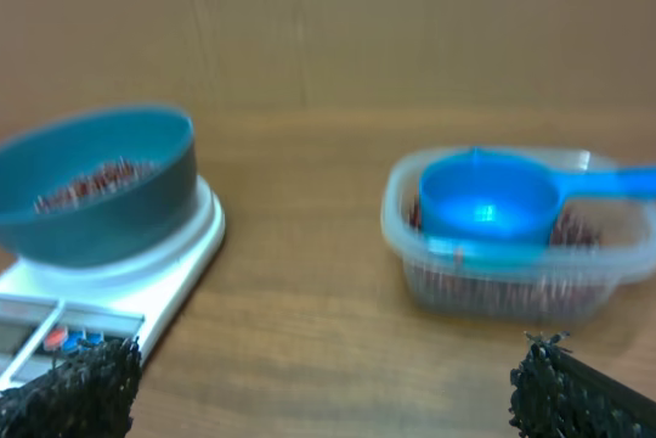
[request] Find the distance between the scale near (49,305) and the camera. Measure in cm. Number only.
[reply] 28.0
[request] I need to center on the blue bowl near (84,236). Shift left or right?
[reply] left
[request] For the scale, what's the left/right correction for the gripper? Measure in cm. Number only. Count right as positive.
[reply] -20.5
[request] Compute the distance along the gripper's forward axis from the finger tips to the small blue plastic scoop. Measure in cm. Number only.
[reply] 19.8
[request] How far ahead of the fingertips is the blue bowl near (84,236), measured along the gripper's pointing direction? Measure in cm. Number only.
[reply] 14.8
